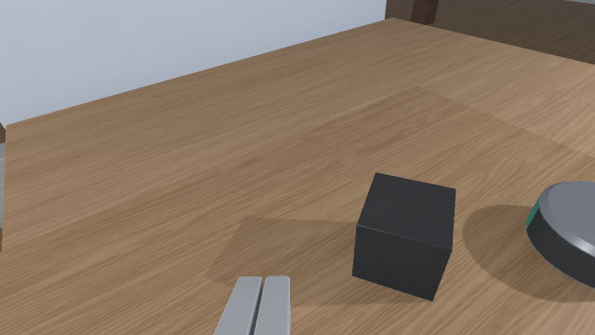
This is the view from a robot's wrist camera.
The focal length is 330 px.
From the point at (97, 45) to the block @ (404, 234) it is 53.2 cm.
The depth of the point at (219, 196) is 31.8 cm.
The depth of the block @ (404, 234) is 19.9 cm.
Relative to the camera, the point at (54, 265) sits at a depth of 26.3 cm.
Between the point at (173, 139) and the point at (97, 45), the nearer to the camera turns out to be the point at (173, 139).
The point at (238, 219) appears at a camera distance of 29.3 cm.
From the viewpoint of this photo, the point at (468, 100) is 44.4 cm away.
